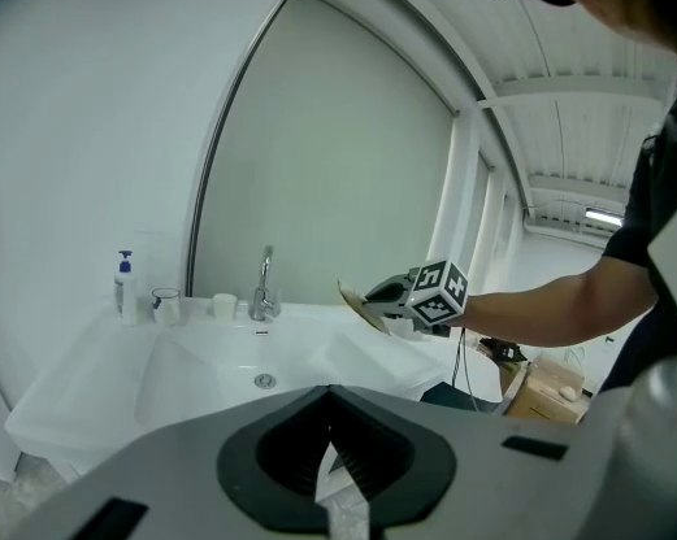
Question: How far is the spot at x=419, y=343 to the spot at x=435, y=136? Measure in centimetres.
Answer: 163.8 centimeters.

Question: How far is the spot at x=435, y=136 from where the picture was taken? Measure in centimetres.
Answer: 133.2 centimeters.

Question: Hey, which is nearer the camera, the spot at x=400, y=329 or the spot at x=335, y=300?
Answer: The spot at x=335, y=300.

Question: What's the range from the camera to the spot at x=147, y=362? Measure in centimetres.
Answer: 27.5 centimeters.

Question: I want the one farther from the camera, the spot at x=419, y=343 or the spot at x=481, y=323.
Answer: The spot at x=419, y=343.

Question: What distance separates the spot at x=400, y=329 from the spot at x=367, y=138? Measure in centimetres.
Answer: 139.3 centimeters.

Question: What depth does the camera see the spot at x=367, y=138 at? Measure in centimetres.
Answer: 98.2 centimeters.

